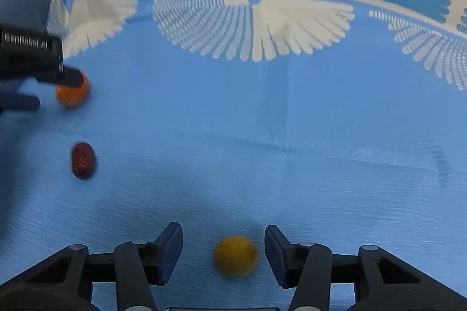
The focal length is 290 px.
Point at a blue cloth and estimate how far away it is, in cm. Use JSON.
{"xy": [303, 136], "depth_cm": 22.6}
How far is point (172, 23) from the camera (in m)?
0.342
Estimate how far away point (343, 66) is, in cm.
26.8
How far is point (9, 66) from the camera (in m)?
0.140
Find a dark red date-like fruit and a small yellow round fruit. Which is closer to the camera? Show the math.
Dark red date-like fruit: pixel (83, 160), depth ≈ 21.6 cm
Small yellow round fruit: pixel (236, 256), depth ≈ 16.8 cm
Compare the depths: 16.8 < 21.6
Closer: small yellow round fruit
